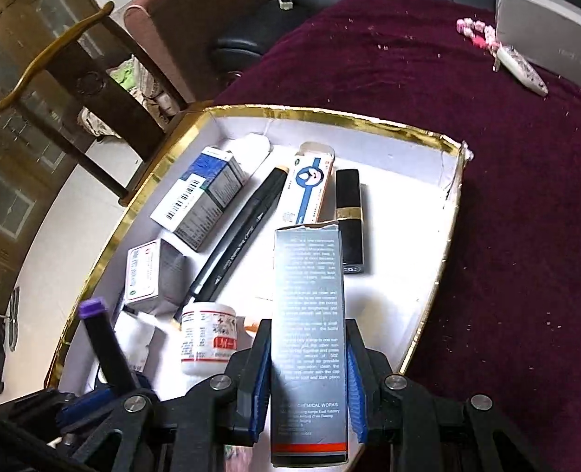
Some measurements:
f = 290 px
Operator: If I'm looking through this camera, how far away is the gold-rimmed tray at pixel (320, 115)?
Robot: approx. 8.1 in
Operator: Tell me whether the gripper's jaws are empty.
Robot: No, the jaws are holding a silvery-grey box or packet covered in small print.
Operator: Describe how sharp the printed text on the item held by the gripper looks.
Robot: The text is small and soft, so most of it is hard to read.
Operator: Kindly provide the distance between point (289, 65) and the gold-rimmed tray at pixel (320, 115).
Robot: approx. 6.7 in
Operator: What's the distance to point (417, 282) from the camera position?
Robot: approx. 6.5 in
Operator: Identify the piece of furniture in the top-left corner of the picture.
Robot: It is a dark wooden chair with a curved frame.
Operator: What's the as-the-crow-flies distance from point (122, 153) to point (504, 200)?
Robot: approx. 91.4 in
